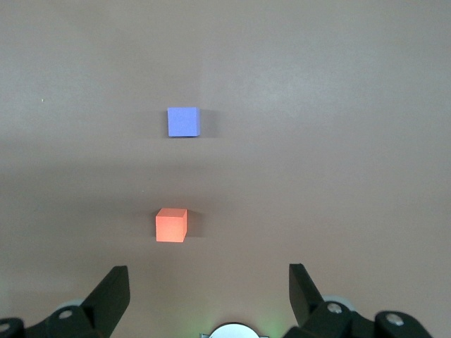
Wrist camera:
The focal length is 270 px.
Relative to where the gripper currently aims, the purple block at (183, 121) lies 8 centimeters to the left and 11 centimeters up.
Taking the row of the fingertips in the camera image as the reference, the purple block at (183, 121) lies above it.
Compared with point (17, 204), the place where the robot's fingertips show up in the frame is lower.
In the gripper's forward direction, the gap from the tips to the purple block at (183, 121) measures 42 centimeters.
